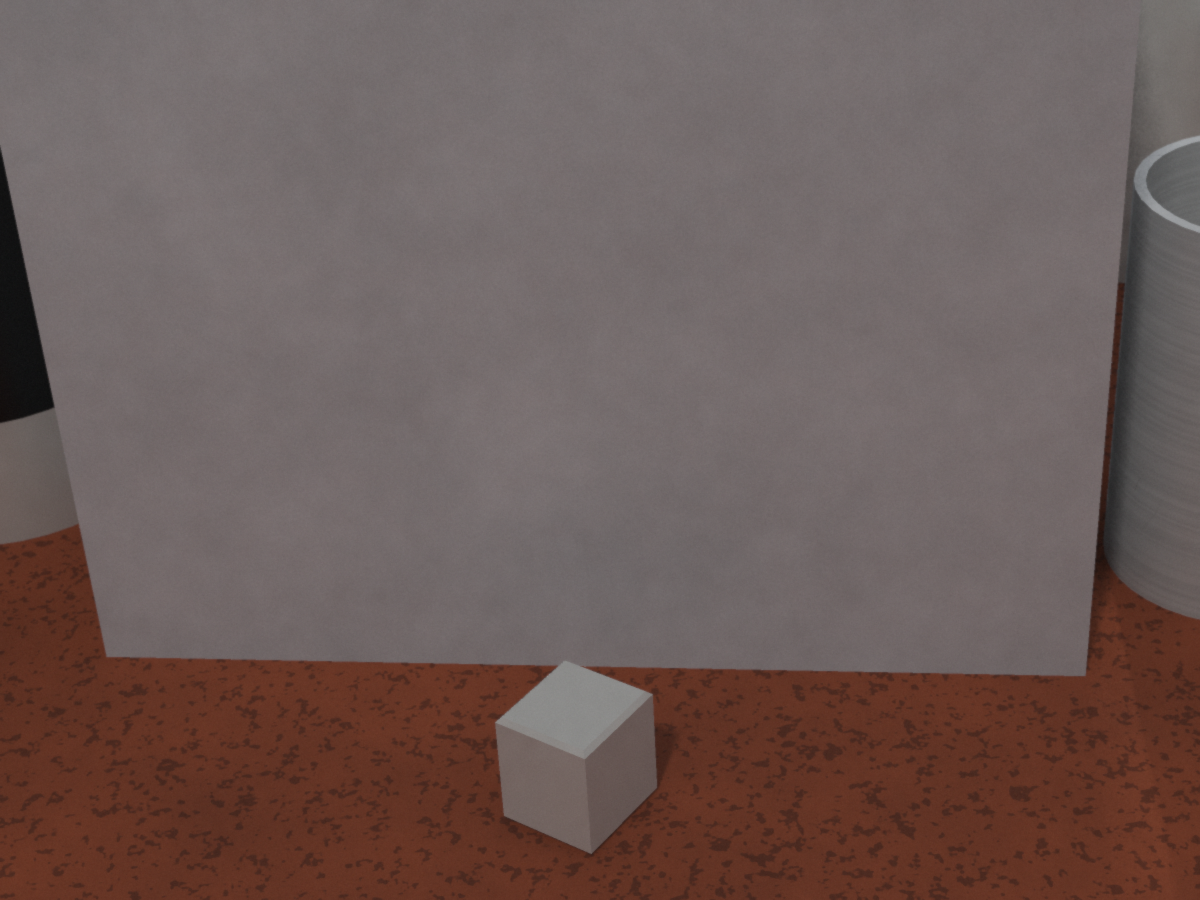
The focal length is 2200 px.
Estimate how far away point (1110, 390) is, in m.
0.689
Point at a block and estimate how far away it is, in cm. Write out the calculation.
Pixel: (577, 755)
Edge pixels: (542, 832), (609, 678)
Apparent size = √((609 − 542)² + (832 − 678)²) = 168 px
Physical size ≈ 4.0 cm
Distance = focal length × physical size / apparent size = 2200 × 4.0 / 168 = 52.4 cm
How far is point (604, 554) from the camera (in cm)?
56.2
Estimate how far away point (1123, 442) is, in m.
0.585
